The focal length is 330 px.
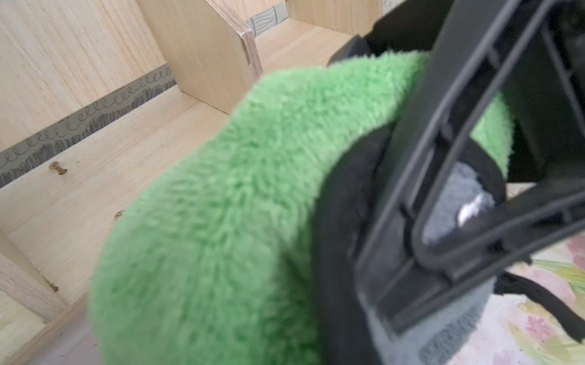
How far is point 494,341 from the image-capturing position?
0.374m

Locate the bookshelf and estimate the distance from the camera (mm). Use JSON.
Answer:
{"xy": [15, 49], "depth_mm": 291}

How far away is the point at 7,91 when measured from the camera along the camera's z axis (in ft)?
0.973

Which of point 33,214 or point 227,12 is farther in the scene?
point 33,214

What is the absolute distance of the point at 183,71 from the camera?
0.355 meters

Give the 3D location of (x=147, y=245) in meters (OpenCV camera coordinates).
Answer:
(-0.025, 0.010, 0.067)

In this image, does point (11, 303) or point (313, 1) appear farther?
point (313, 1)

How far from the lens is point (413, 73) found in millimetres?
64

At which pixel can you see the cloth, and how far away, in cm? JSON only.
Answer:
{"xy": [221, 240], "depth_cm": 6.1}

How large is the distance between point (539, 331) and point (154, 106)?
0.509 metres

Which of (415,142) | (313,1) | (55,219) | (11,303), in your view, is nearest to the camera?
(415,142)

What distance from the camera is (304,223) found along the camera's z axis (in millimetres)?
57

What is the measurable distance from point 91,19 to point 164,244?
322mm

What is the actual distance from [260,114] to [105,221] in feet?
0.818

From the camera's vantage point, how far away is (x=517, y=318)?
383 mm

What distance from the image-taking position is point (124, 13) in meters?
0.330

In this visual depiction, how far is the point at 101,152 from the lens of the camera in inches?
13.24

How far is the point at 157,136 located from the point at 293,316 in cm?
31.7

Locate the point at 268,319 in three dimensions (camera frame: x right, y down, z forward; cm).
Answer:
(-0.3, 2.1, 5.7)
